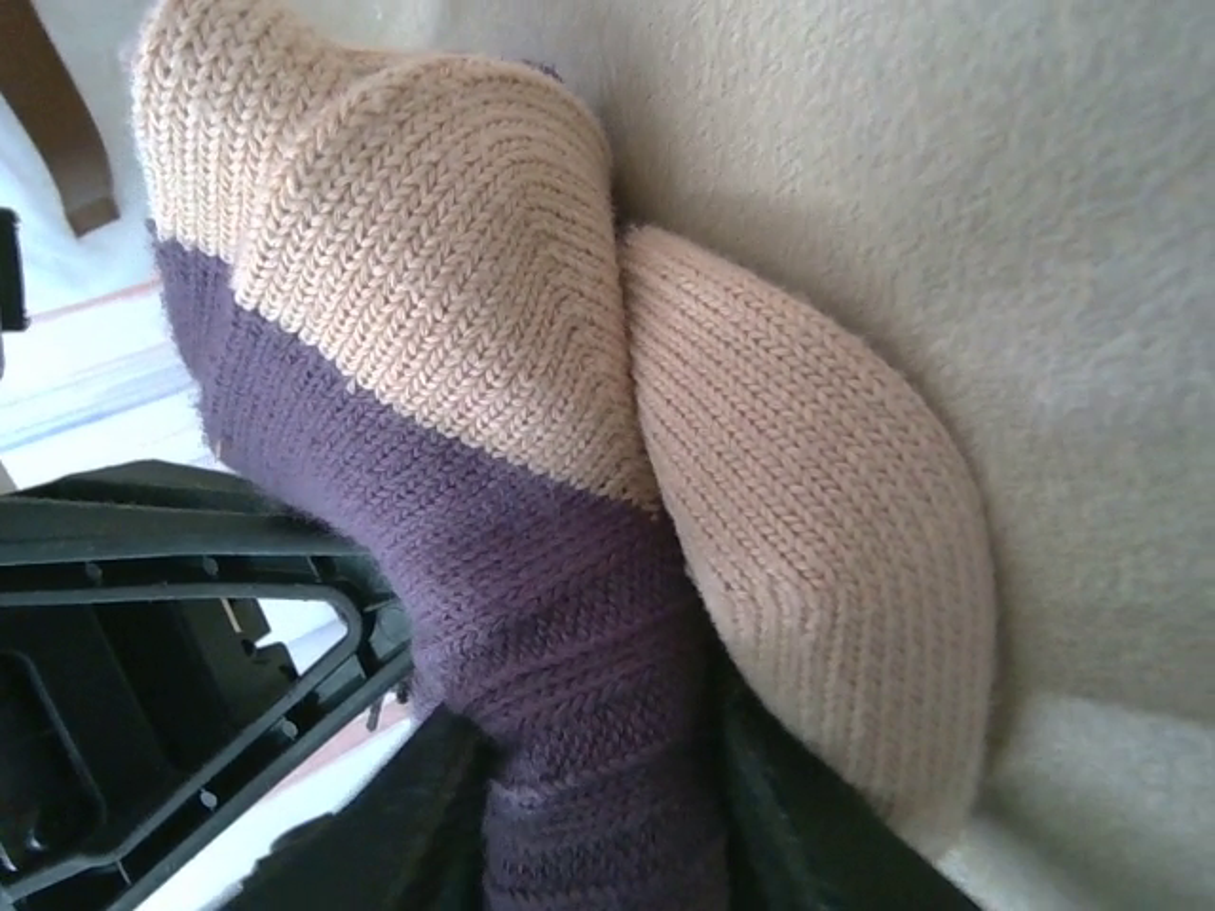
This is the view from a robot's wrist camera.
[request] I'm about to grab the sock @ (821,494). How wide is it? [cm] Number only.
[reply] 2.4
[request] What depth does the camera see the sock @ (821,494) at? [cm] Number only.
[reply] 6.0
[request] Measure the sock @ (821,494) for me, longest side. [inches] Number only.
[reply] 2.3
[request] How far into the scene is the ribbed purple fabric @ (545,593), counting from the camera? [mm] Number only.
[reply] 69
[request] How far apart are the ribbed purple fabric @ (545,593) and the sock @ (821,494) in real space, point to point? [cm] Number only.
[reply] 2.6
